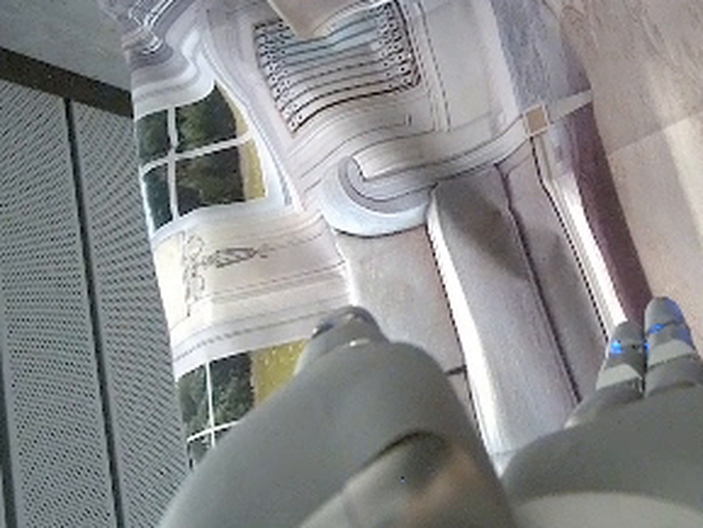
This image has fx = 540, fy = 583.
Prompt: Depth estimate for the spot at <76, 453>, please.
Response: About 1.405 m.

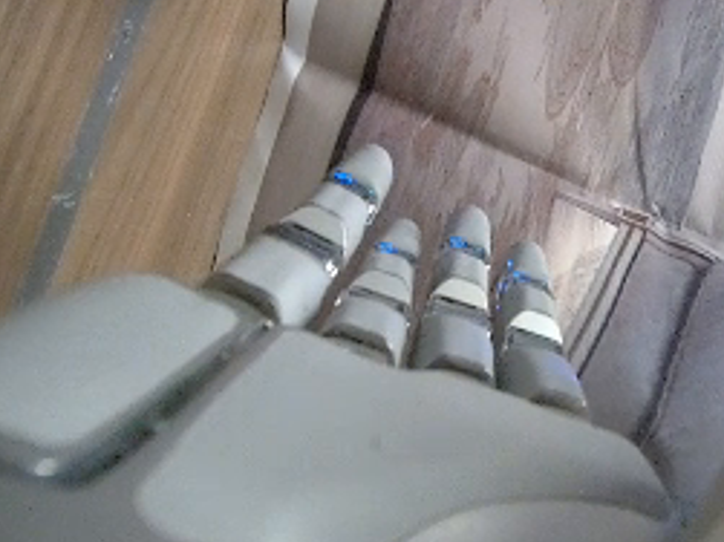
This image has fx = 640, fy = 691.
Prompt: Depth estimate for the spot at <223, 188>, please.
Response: About 0.430 m.

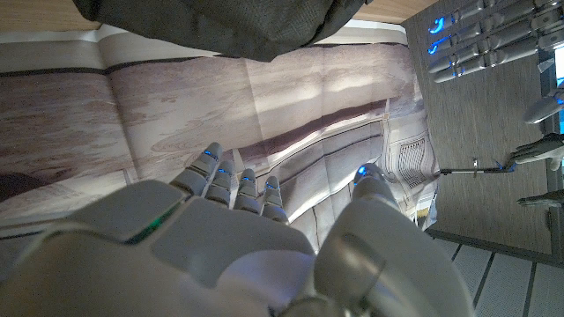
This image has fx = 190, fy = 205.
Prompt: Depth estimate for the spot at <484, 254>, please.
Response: About 1.605 m.

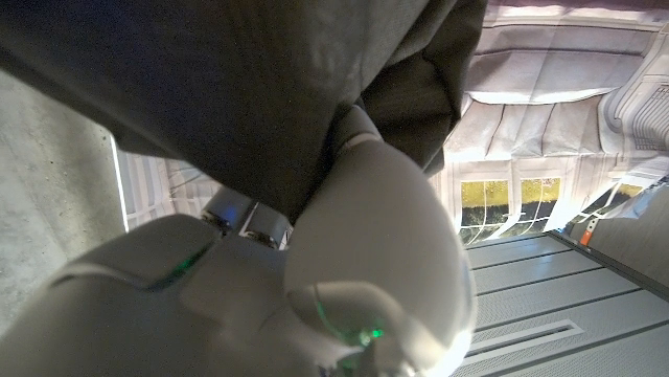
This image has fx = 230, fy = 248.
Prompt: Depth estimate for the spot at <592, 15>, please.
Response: About 0.563 m.

